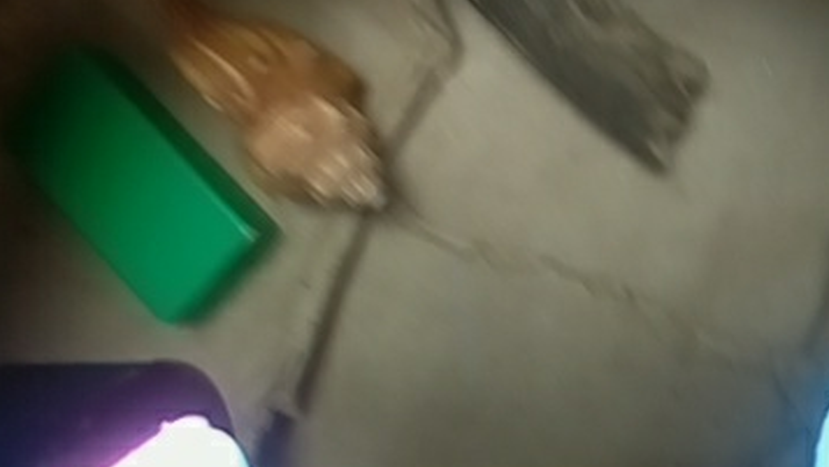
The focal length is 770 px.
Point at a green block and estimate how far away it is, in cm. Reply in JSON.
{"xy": [172, 224], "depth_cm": 16.3}
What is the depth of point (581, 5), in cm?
15.7
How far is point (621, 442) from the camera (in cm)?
16.6
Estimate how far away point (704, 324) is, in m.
0.165
